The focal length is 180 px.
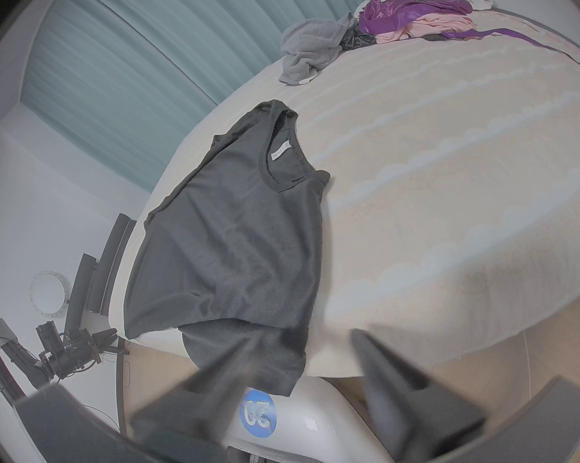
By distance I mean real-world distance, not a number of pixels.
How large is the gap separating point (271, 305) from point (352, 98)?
0.27m

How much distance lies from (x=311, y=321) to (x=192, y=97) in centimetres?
191.9

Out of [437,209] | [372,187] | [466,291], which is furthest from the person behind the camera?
[372,187]

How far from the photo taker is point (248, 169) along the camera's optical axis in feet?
0.86

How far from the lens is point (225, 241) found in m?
0.20

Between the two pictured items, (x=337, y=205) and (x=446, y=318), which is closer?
(x=446, y=318)

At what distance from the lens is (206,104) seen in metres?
1.37

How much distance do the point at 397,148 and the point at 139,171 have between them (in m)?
2.73

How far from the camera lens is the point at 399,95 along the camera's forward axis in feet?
0.54

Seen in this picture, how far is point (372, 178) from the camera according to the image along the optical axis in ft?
0.45

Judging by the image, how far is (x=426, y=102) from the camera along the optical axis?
0.450ft

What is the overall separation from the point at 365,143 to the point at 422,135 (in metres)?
0.05

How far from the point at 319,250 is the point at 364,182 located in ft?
0.22

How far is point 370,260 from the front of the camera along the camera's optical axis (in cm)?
11.0

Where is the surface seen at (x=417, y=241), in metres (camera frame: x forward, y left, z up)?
(0.097, -0.079, -0.005)

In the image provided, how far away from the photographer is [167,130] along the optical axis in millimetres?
1509

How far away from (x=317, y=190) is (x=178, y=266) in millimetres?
239

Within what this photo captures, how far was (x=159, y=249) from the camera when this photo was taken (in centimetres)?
36.3

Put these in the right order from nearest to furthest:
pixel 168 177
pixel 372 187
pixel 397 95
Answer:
pixel 372 187 < pixel 397 95 < pixel 168 177

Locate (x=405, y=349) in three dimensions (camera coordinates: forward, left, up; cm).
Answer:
(8.4, -6.9, -7.2)

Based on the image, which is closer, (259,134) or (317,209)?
(317,209)

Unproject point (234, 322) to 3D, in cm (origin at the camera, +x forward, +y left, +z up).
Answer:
(14.5, 5.0, -7.8)
